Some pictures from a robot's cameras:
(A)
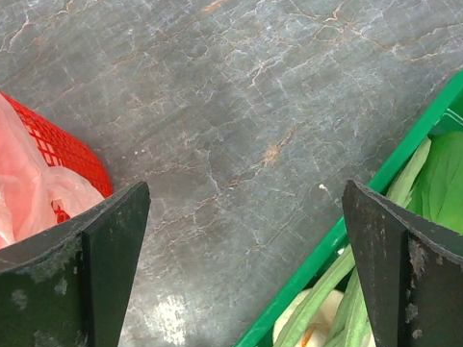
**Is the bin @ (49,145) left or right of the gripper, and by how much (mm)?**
left by 136

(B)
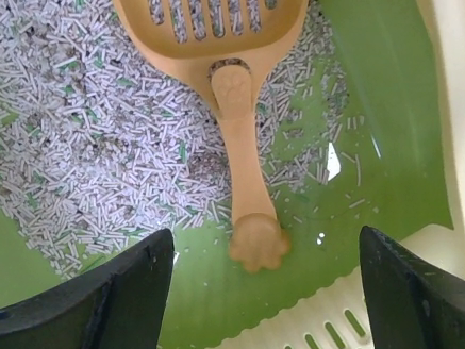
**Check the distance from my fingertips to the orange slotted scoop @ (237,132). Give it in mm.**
103

